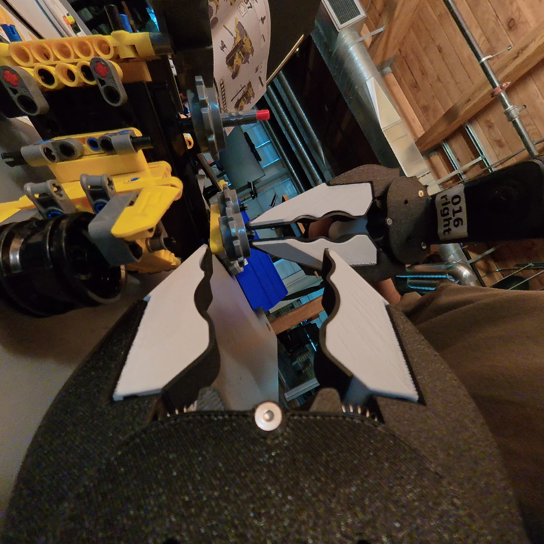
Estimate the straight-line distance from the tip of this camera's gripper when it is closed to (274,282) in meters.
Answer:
0.429

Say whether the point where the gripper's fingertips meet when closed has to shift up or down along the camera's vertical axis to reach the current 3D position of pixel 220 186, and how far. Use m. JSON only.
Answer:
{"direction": "up", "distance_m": 1.384}

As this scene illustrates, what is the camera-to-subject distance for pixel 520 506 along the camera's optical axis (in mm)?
155

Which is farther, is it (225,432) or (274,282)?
(274,282)

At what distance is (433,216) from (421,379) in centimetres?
18.2

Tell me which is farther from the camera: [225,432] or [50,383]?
[50,383]

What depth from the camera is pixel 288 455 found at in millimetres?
46

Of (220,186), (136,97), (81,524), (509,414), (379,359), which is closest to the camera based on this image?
(81,524)

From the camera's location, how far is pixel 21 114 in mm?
113

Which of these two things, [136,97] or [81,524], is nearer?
[81,524]

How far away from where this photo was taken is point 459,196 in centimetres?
16.9

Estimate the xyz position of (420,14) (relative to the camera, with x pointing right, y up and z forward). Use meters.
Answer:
(1.571, 2.722, 2.408)

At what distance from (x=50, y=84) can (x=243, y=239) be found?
0.102m

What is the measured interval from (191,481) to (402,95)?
166.74 inches

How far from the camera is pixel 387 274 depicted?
0.619ft

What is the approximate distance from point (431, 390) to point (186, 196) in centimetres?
14.5

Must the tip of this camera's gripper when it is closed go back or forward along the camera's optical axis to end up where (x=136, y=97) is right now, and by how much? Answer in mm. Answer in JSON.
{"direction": "back", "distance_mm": 53}

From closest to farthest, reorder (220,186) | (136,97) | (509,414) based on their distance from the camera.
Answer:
(136,97), (509,414), (220,186)

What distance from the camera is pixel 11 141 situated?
0.412ft

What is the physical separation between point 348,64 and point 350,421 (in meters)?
3.484

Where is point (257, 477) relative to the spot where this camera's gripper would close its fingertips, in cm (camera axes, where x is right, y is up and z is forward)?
(-0.3, -5.3, -11.0)

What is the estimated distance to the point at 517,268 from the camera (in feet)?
8.586

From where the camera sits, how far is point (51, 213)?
0.081 meters

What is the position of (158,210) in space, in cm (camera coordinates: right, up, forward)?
(-3.8, 2.0, 7.6)

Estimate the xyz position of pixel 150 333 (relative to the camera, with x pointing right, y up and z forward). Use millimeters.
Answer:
(-41, -21, 77)

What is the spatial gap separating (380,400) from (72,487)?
0.070 meters

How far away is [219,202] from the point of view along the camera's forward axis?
14.7cm
